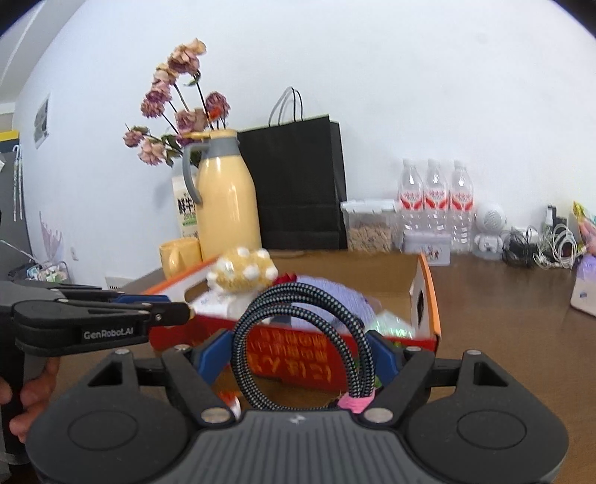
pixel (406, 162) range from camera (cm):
59.0
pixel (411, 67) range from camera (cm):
51.7
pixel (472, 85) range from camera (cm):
47.5
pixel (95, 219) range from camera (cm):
110.9
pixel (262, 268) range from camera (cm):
36.9
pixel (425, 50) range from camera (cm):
48.3
